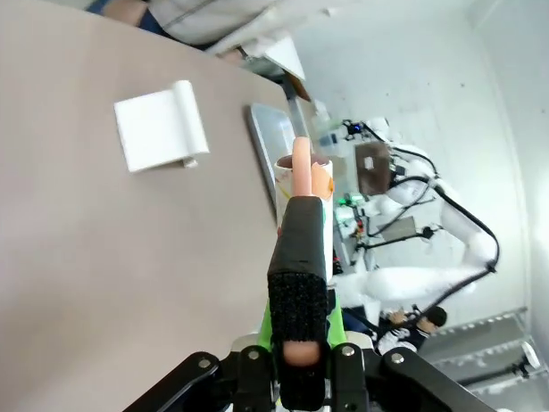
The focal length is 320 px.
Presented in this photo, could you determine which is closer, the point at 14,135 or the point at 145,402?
the point at 145,402

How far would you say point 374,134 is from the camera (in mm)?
1984

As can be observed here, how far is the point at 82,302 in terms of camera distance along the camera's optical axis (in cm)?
29.6

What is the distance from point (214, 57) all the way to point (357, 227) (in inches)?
74.41

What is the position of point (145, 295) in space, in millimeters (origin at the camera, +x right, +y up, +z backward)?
(-167, -115, -384)

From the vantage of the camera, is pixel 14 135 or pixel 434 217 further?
pixel 434 217

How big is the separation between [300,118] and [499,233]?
289.6cm

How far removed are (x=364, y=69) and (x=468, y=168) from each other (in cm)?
169.6

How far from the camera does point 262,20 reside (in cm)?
67.5

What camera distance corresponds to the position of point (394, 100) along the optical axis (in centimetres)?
349.2

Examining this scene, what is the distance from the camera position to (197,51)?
65.6cm

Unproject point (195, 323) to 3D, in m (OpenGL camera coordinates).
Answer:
(-0.119, -0.176, -0.456)

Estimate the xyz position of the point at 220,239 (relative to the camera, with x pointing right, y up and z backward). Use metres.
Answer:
(-0.098, -0.060, -0.579)

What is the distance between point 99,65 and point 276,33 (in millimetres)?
547

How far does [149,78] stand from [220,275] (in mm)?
359

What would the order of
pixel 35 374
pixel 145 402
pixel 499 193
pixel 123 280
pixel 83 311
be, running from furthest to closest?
pixel 499 193 → pixel 123 280 → pixel 83 311 → pixel 35 374 → pixel 145 402

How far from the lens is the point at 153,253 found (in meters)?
0.42

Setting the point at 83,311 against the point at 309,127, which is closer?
the point at 83,311

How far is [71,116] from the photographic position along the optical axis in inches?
13.07

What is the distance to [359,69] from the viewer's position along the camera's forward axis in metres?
3.57

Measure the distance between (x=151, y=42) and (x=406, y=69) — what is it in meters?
3.60

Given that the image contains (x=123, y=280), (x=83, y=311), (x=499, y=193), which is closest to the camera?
(x=83, y=311)

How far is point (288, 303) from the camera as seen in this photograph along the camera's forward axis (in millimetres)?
101
